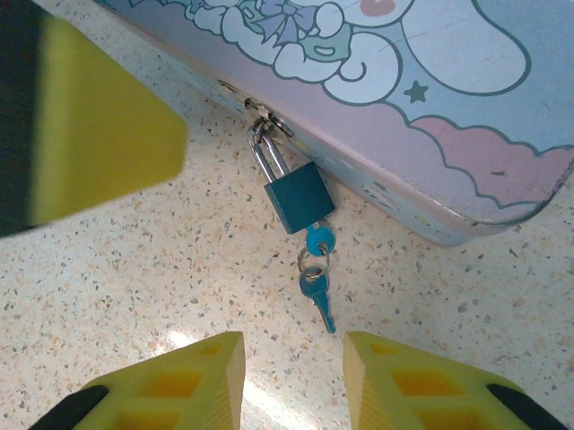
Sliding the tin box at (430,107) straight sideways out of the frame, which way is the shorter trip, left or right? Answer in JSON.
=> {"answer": "right"}
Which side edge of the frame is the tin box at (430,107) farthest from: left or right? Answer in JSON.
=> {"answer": "left"}
